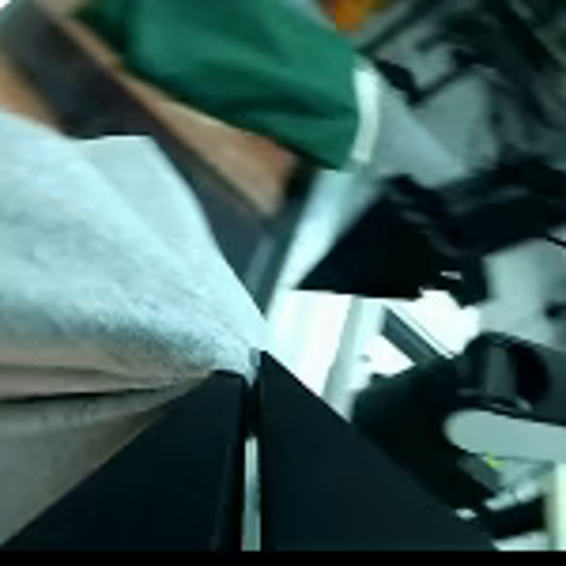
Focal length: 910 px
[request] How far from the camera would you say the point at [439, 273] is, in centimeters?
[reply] I'd say 55.3 centimeters.
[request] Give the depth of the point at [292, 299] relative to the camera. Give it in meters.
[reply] It's 0.852 meters away.
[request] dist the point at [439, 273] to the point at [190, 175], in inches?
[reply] roughly 13.4 inches
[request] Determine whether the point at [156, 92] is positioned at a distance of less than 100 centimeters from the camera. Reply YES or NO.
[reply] YES
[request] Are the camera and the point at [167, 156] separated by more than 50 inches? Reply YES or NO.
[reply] NO
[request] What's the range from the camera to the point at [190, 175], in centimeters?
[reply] I'd say 82.8 centimeters.
